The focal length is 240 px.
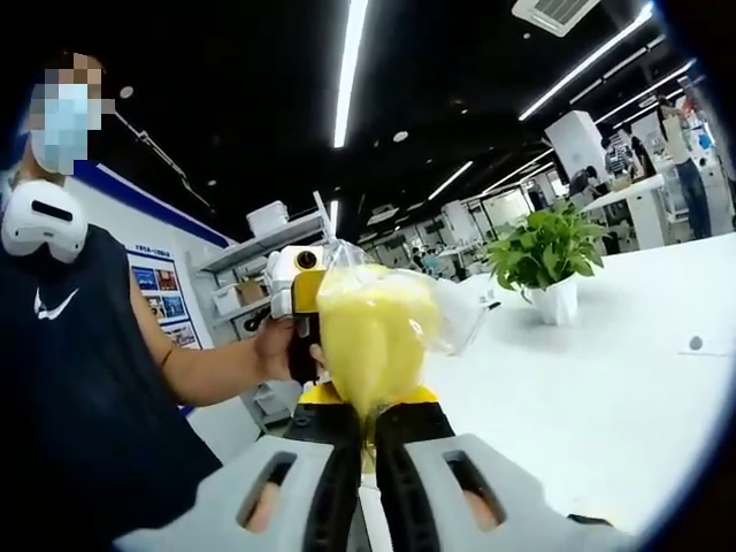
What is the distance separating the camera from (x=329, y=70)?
1.552m

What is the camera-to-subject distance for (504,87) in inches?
89.53

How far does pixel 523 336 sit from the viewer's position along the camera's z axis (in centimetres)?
57.9

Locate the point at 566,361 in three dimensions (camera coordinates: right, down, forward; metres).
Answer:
(0.423, 0.195, 0.367)

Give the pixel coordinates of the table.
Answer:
(598, 380)

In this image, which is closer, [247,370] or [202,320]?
[247,370]

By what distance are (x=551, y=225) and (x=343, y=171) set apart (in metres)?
3.586

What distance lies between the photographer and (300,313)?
0.169m

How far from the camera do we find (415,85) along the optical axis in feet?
6.829

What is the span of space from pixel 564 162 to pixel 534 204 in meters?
1.332

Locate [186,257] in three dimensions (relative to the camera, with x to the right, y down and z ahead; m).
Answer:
(-1.893, -0.148, 1.982)

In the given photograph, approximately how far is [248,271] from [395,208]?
12.290 feet

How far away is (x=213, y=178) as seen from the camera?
232.9 cm

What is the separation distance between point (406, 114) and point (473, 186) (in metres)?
3.369

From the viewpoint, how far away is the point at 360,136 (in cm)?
282.0

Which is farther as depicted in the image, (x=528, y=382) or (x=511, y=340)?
(x=511, y=340)

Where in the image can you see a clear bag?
(451, 313)

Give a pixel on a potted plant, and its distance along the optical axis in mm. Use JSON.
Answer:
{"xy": [543, 259], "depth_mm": 454}

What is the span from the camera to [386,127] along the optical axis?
9.164 feet

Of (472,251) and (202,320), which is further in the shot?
(472,251)
